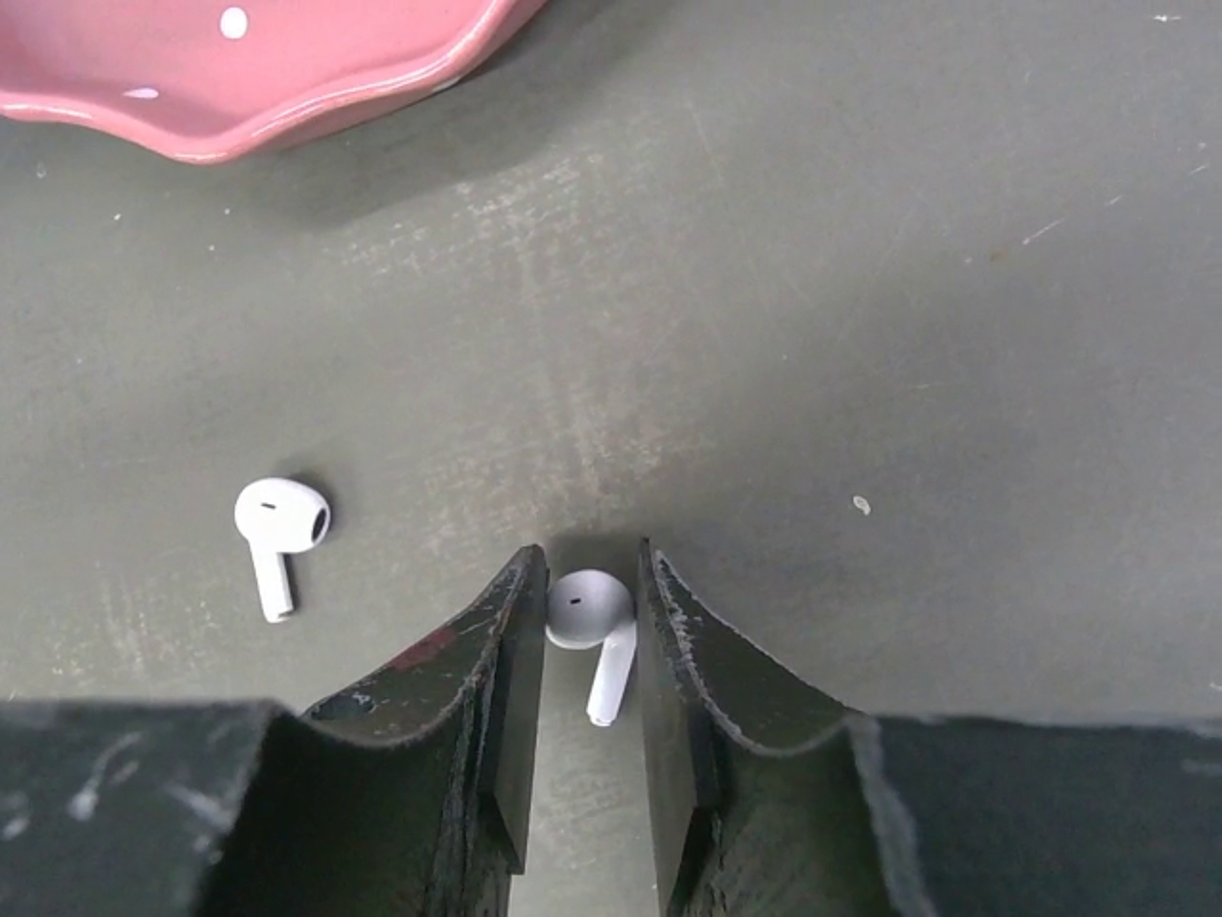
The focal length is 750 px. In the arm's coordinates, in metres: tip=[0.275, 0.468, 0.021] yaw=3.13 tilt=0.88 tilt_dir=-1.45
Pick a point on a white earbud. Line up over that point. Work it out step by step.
White earbud: at (592, 612)
Going straight down, the gripper lands at: (592, 565)
Error right in the image ≈ 0.000 m
Error up in the image ≈ -0.008 m
Image right, in the arm's axes = (cos(yaw), sin(yaw)) = (cos(3.13), sin(3.13)) = (-1.000, 0.012)
Image up, in the arm's axes = (-sin(yaw), cos(yaw)) = (-0.012, -1.000)
Move = error right * image right + error up * image up = 0.000 * (-1.000, 0.012) + (-0.008) * (-0.012, -1.000) = (0.000, 0.008) m
New position = tip + move = (0.275, 0.468) + (0.000, 0.008) = (0.275, 0.476) m
Length of the move = sqrt(0.000^2 + 0.008^2) = 0.008 m
Lined up before the move (within 0.02 m)? 0.008 < 0.02, so yes
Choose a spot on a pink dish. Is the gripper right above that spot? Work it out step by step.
Pink dish: at (205, 81)
Going straight down, the gripper lands at: (592, 565)
Error right in the image ≈ -0.082 m
Error up in the image ≈ 0.100 m
Image right, in the arm's axes = (cos(yaw), sin(yaw)) = (cos(3.13), sin(3.13)) = (-1.000, 0.012)
Image up, in the arm's axes = (-sin(yaw), cos(yaw)) = (-0.012, -1.000)
Move = error right * image right + error up * image up = -0.082 * (-1.000, 0.012) + 0.100 * (-0.012, -1.000) = (0.081, -0.101) m
New position = tip + move = (0.275, 0.468) + (0.081, -0.101) = (0.356, 0.367) m
Length of the move = sqrt(0.081^2 + (-0.101)^2) = 0.129 m
Lined up (within 0.02 m)? 0.129 >= 0.02, so no
